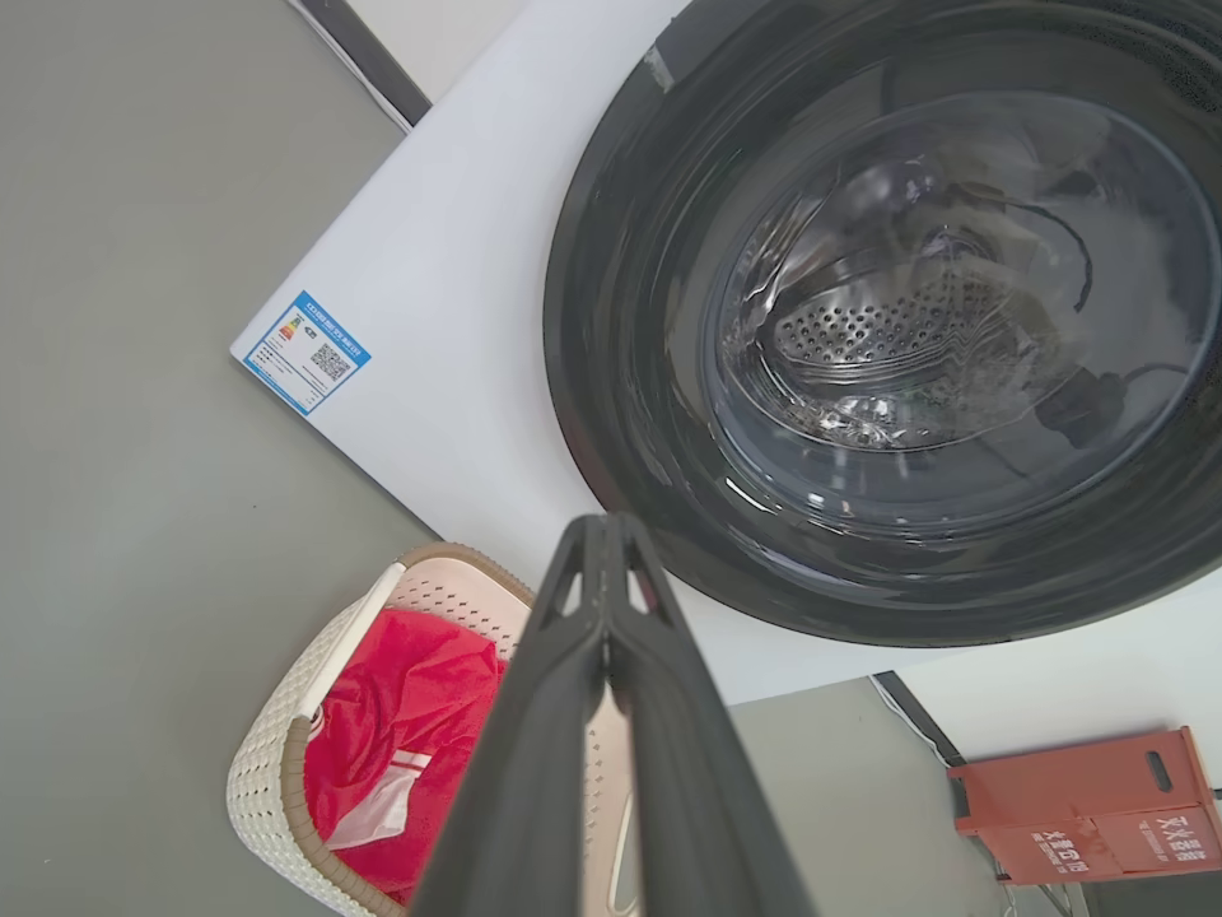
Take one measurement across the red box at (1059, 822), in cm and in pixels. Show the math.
Actual size ≈ 43.1 cm
Edges: (974, 836), (1213, 799)
Size in pixels = √((1213 − 974)² + (836 − 799)²) = 242 px
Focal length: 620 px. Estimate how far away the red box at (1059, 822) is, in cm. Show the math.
Depth = focal length × actual size ÷ size in pixels = 620 × 43.1 ÷ 242 = 110.4 cm
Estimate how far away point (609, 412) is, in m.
0.429
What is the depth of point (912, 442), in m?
0.467
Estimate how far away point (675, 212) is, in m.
0.346
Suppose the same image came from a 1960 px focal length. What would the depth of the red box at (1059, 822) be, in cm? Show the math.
Depth = focal length × actual size ÷ size in pixels = 1960 × 43.1 ÷ 242 = 349.1 cm
